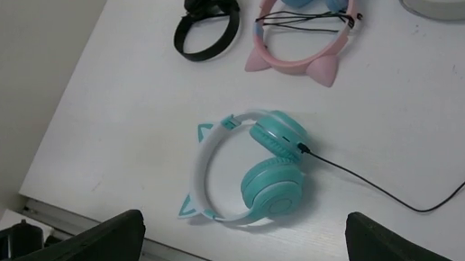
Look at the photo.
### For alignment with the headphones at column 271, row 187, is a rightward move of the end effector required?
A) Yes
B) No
A)

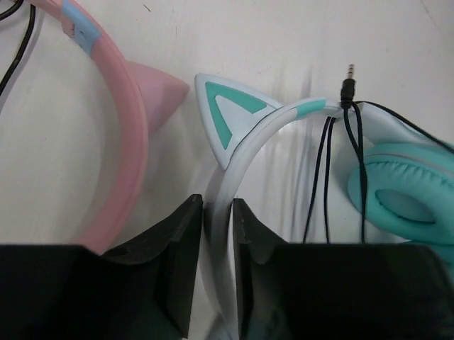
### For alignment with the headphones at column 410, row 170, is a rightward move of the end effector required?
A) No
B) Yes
B)

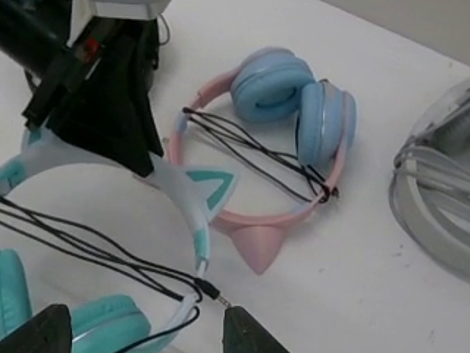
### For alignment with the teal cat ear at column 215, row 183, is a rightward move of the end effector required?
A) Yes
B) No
A)

